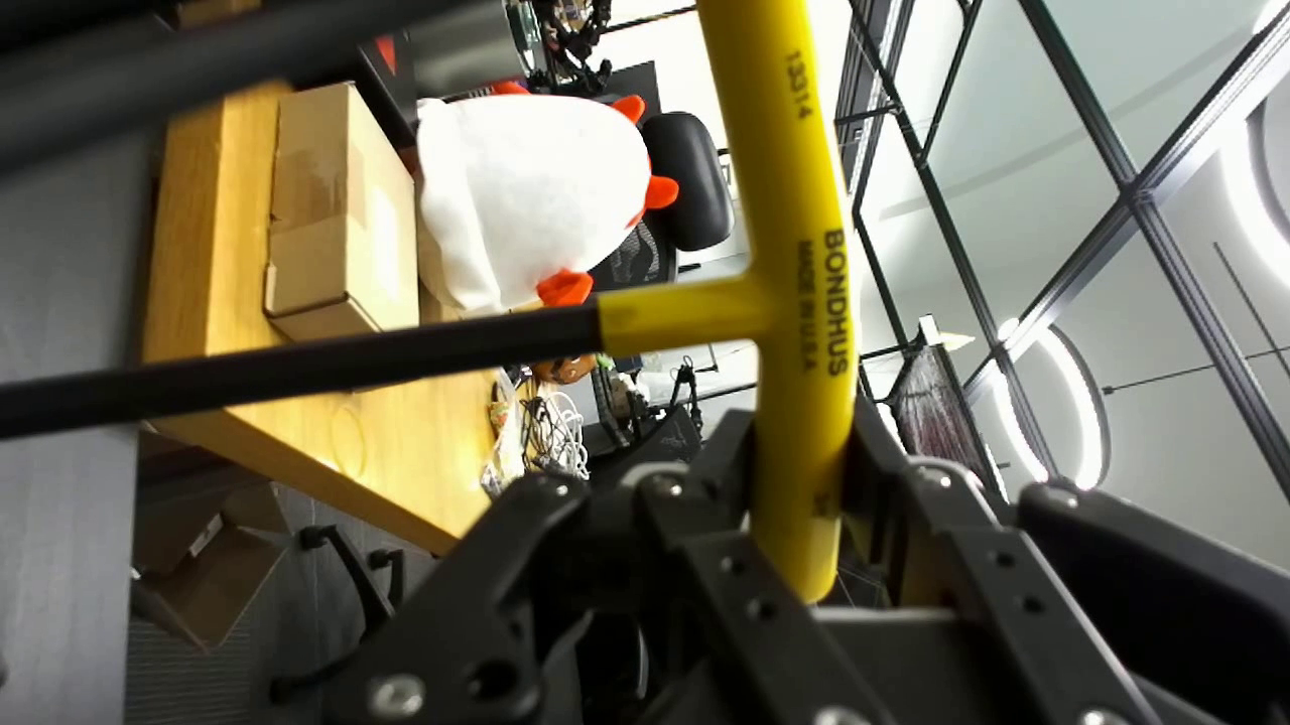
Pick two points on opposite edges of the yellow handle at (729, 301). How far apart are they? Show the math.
Actual size ~ 4.2 cm
Edge pixels: (600, 308), (849, 295)
Apparent size = sqrt((849 - 600)**2 + (308 - 295)**2) = 249 px
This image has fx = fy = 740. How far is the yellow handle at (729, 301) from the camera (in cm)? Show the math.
Depth = focal length * actual size / apparent size = 740 * 4.2 / 249 = 12.5 cm
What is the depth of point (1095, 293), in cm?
423.3
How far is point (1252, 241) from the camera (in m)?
3.421
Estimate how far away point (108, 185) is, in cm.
31.3
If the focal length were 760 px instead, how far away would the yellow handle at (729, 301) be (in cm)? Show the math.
Depth = focal length * actual size / apparent size = 760 * 4.2 / 249 = 12.8 cm
